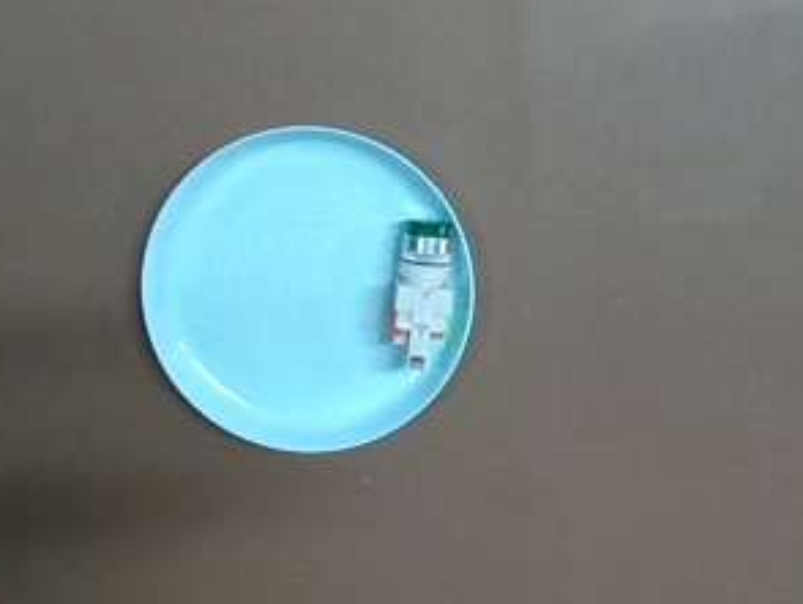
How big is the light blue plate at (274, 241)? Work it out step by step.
True size: about 18.4 cm
Edges: (143, 289), (473, 289)
Apparent size = 473 - 143 = 330 px
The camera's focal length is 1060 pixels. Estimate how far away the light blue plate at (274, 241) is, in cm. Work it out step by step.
Distance = focal length * true size / apparent size = 1060 * 18.4 / 330 = 59.1 cm
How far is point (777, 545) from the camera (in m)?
0.637
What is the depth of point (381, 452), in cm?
62.0
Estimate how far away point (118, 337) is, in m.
0.602
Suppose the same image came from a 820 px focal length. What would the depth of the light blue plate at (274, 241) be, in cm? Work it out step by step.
Distance = focal length * true size / apparent size = 820 * 18.4 / 330 = 45.7 cm
